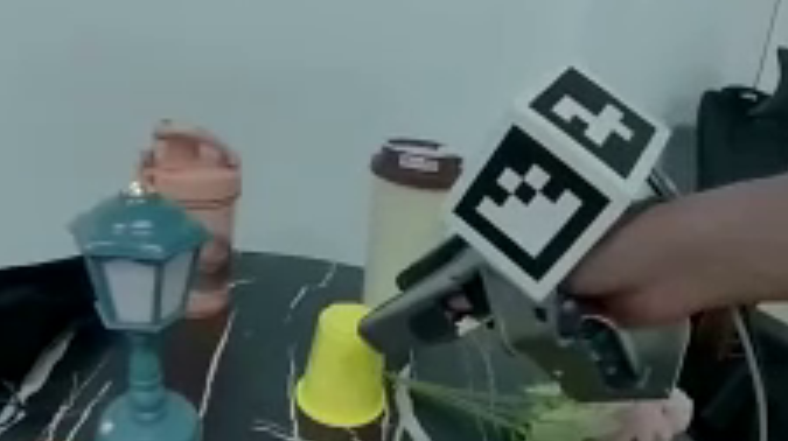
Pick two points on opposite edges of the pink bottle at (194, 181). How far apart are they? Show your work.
Actual size ≈ 16.2 cm
Endpoints: (172, 123), (230, 277)
Apparent size = √((230 - 172)² + (277 - 123)²) = 165 px
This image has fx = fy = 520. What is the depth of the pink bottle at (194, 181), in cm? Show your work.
Distance = focal length × actual size / apparent size = 520 × 16.2 / 165 = 51.1 cm
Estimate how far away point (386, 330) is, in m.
0.305
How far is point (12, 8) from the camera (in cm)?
45.7
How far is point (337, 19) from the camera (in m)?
0.677
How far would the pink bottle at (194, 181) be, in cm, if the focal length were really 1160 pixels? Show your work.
Distance = focal length × actual size / apparent size = 1160 × 16.2 / 165 = 113.9 cm
